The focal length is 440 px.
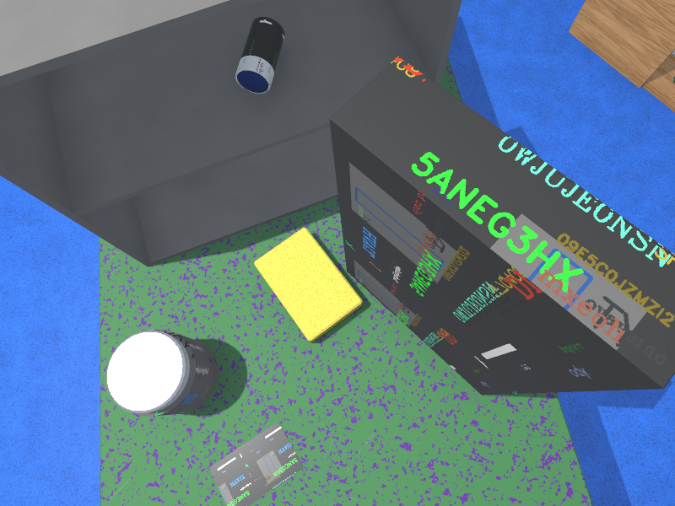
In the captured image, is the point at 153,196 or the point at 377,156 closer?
the point at 377,156

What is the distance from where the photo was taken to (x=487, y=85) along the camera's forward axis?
1439mm

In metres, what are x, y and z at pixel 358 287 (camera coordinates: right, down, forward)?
(0.025, 0.041, 0.524)

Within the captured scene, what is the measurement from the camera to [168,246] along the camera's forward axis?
1.789ft

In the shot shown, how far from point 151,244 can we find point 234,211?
110 millimetres

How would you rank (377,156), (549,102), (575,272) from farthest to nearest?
(549,102) > (377,156) > (575,272)

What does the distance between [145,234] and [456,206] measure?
447mm

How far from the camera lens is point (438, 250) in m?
0.26

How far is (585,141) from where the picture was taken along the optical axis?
135.7cm

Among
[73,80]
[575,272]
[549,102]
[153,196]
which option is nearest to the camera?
[575,272]

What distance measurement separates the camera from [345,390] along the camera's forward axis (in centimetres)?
48.8

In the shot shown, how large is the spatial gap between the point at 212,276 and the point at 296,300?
11.7 centimetres

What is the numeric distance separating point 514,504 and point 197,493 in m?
0.33

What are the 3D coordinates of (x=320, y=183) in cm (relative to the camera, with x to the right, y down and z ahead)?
(-2.2, -8.9, 56.2)

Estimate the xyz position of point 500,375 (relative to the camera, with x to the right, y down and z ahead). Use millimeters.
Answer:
(135, 102, 365)

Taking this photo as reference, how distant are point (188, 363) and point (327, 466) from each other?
0.18 metres

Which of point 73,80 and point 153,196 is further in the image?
point 153,196

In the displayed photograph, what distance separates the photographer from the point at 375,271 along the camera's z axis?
423mm

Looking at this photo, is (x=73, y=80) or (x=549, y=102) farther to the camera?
(x=549, y=102)

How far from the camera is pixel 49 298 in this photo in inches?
50.62

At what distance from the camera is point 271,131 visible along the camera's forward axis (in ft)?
1.35

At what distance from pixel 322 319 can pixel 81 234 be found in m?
1.15

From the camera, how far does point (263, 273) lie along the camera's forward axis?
1.670 feet
